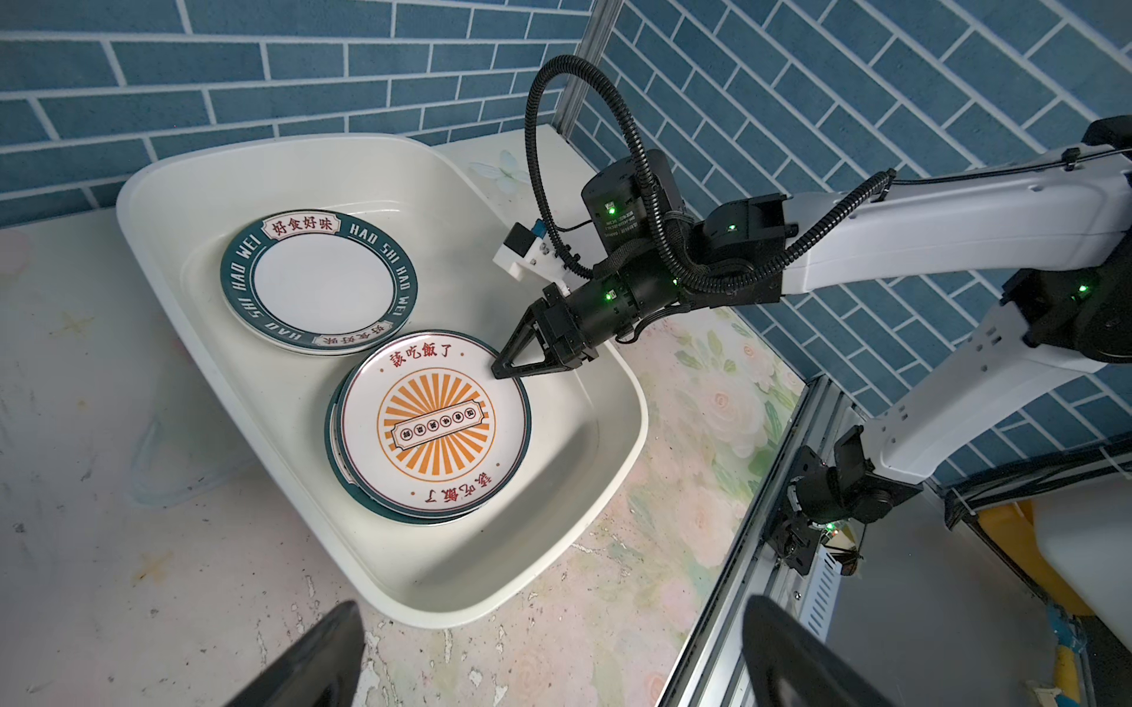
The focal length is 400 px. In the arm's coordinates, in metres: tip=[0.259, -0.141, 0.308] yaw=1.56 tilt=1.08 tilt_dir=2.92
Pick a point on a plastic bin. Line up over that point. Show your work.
Plastic bin: pixel (552, 484)
Spot straight below the gripper: (413, 654)
Gap right in the image ≈ 0.118 m
Gap up in the image ≈ 0.145 m
Image right, in the arm's axes = (cos(yaw), sin(yaw)) = (cos(1.56), sin(1.56)) = (0.011, 1.000)
Image up, in the arm's axes = (-sin(yaw), cos(yaw)) = (-1.000, 0.011)
Move = gap right · image right + gap up · image up = 0.118 · (0.011, 1.000) + 0.145 · (-1.000, 0.011) = (-0.144, 0.120) m
Target = tip + move = (0.259, -0.141) + (-0.144, 0.120) = (0.115, -0.021) m
Distance to move = √((-0.144)² + 0.120²) = 0.187 m
Lined up before the move (within 0.02 m)? 0.187 ≥ 0.02, so no
